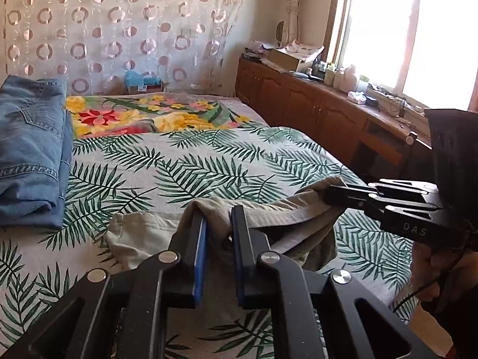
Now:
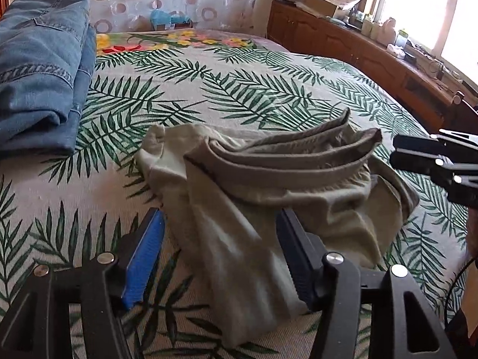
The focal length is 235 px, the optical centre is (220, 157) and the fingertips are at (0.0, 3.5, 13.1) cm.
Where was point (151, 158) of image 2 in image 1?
[114, 237]
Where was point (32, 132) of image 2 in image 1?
[32, 214]
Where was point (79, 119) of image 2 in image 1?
[64, 202]
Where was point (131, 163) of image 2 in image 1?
[102, 238]
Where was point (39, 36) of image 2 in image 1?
[30, 136]
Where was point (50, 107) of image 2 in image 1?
[44, 198]
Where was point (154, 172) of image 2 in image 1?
[115, 247]
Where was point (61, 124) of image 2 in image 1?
[52, 209]
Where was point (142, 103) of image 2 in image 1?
[109, 190]
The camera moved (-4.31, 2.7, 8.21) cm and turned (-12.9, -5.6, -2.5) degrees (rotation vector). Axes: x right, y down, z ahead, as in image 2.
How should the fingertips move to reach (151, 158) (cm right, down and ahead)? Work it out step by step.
Match in image 1: (114, 237)
Lens distortion: too large to triangulate
Estimated depth ~ 16.2 cm
Right of the camera = (x - centre x) * depth / focal length = (151 - 220) * 16.2 / 235 = -4.8 cm
Down from the camera = (y - centre y) * depth / focal length = (158 - 157) * 16.2 / 235 = 0.1 cm
From the fingertips = (right, down, depth) - fingertips = (-4.8, 0.1, 16.2) - (0.0, 3.5, 13.1) = (-4.8, -3.4, 3.1) cm
Would closing now pinch that exact spot? no
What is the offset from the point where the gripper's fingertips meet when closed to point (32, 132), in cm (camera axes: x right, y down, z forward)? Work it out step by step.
Match in image 1: (32, 214)
Lens distortion: too large to triangulate
Estimated depth ~ 13.9 cm
Right of the camera ~ -14.7 cm
Down from the camera ~ -2.0 cm
From the fingertips = (right, down, depth) - fingertips = (-14.7, -2.0, 13.9) - (0.0, 3.5, 13.1) = (-14.7, -5.5, 0.8) cm
Would closing now pinch that exact spot? no
